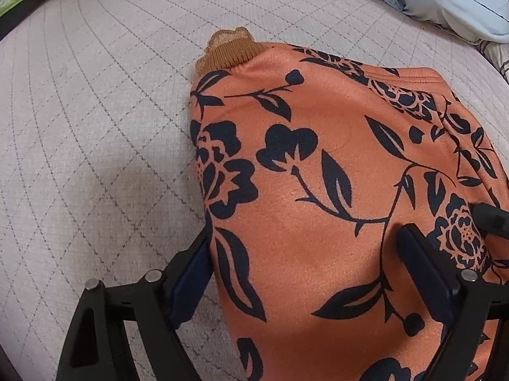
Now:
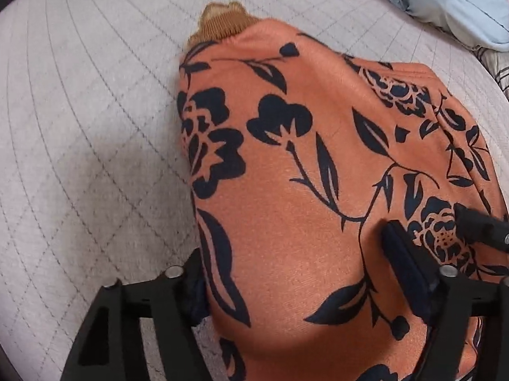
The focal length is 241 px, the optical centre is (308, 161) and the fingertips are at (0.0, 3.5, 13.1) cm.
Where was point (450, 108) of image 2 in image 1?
[455, 113]
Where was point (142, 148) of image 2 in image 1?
[141, 170]
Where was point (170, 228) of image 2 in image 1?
[171, 247]
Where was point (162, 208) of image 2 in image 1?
[162, 227]
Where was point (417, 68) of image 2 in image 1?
[422, 72]
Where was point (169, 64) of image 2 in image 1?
[165, 87]
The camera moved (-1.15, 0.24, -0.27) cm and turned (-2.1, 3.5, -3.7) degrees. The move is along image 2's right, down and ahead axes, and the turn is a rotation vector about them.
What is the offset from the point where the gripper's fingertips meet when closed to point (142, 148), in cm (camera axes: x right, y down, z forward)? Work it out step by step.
Same point in image 1: (141, 170)
Lens distortion: too large to triangulate
Depth by eye ≈ 12.5 cm
Right of the camera ≈ -10.5 cm
Down from the camera ≈ -0.8 cm
From the fingertips = (right, down, depth) − fingertips = (-10.5, -0.8, 12.5) − (0.0, 3.5, 13.1) = (-10.5, -4.3, -0.6) cm
Between the fingers? no
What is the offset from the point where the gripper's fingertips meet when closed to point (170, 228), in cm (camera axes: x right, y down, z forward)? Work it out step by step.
Same point in image 1: (171, 247)
Lens distortion: too large to triangulate
Depth by eye ≈ 11.5 cm
Right of the camera ≈ -7.8 cm
Down from the camera ≈ 3.8 cm
From the fingertips = (right, down, depth) − fingertips = (-7.8, 3.8, 11.5) − (0.0, 3.5, 13.1) = (-7.8, 0.3, -1.6) cm
Between the fingers? no
